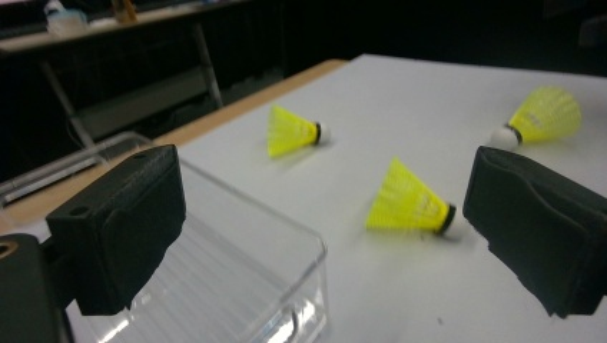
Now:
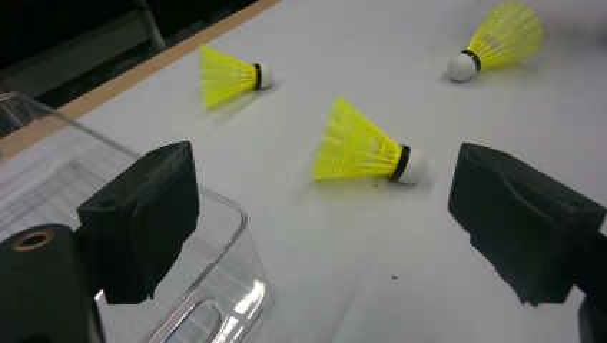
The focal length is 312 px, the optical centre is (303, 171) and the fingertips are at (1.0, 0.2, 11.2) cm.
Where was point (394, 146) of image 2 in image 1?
[441, 204]
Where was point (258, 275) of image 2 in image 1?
[322, 302]
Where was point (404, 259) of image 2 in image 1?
[449, 304]
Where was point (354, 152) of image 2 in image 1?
[405, 206]
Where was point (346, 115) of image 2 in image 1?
[400, 173]
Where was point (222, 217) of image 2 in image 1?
[300, 246]
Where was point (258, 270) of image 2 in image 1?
[322, 299]
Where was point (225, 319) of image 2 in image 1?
[297, 329]
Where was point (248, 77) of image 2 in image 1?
[309, 134]
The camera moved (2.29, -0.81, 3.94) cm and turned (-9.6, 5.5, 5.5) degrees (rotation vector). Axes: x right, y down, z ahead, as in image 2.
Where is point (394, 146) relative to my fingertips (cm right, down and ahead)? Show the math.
In image 1: (441, 204)
Lens distortion: small, but the shift is too small to rely on once the turn is undone
Estimated depth ≈ 22.1 cm
Right of the camera = (x - centre x) · depth / focal length = (394 - 303) · 22.1 / 312 = 6.4 cm
Down from the camera = (y - centre y) · depth / focal length = (146 - 171) · 22.1 / 312 = -1.8 cm
Offset = (right, down, depth) - fingertips = (6.4, -1.8, 22.1) - (1.0, 0.2, 11.2) = (5.4, -2.0, 10.9) cm
Would closing now pinch that exact spot? no
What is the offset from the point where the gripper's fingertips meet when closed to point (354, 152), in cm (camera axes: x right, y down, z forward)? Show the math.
In image 1: (405, 206)
Lens distortion: small
Corrected for the turn = (405, 206) rotated by (9.6, -5.5, -5.5) degrees = (373, 145)
Shift in x = 373 - 354 = 19 px
Pixels from centre = 373 - 303 = 70 px
Depth = (focal length · move right - pixels from centre · move ahead) / shift = (312 · 2.29 - 70 · 3.94) / 19 = (714.48 - 275.8) / 19 = 438.68 / 19 = 23.1 cm
Right of the camera = (x - centre x) · depth / focal length = (354 - 303) · 23.1 / 312 = 3.8 cm
Down from the camera = (y - centre y) · depth / focal length = (152 - 171) · 23.1 / 312 = -1.4 cm
Offset = (right, down, depth) - fingertips = (3.8, -1.4, 23.1) - (1.0, 0.2, 11.2) = (2.8, -1.6, 11.9) cm
Would closing now pinch that exact spot? no
